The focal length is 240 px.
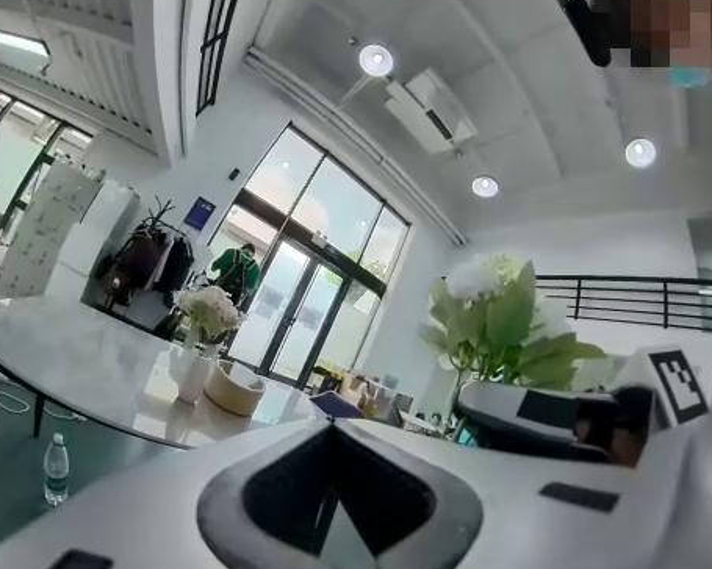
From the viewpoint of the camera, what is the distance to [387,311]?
5168mm

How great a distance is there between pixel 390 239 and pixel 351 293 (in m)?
1.708

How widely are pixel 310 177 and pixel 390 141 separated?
6.678ft

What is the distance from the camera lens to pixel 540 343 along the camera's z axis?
176 mm

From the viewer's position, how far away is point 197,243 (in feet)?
9.863

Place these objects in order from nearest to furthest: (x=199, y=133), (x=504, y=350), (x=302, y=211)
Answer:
(x=504, y=350), (x=199, y=133), (x=302, y=211)

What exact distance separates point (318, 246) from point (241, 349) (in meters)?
2.402

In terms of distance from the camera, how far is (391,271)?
18.410ft

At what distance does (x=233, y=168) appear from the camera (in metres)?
3.426

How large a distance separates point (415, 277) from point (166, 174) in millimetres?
5366

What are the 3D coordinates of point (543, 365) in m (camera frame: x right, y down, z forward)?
(0.165, 0.066, 0.173)

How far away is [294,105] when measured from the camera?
13.312 feet

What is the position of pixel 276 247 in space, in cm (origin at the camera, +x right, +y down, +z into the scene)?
(-142.5, -67.9, 410.2)

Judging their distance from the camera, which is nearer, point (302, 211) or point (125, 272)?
point (125, 272)

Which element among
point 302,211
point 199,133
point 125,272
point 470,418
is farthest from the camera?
point 302,211

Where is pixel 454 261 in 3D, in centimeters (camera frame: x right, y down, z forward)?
(261.6, -62.0, 614.9)

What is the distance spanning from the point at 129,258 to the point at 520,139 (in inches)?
268.69

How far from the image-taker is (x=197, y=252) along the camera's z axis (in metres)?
2.973

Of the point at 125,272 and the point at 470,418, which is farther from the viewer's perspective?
the point at 125,272

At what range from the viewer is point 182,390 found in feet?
1.587

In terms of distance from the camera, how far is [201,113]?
3.024 meters

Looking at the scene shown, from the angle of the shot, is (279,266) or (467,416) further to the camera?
(279,266)

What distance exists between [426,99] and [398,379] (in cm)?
572.2
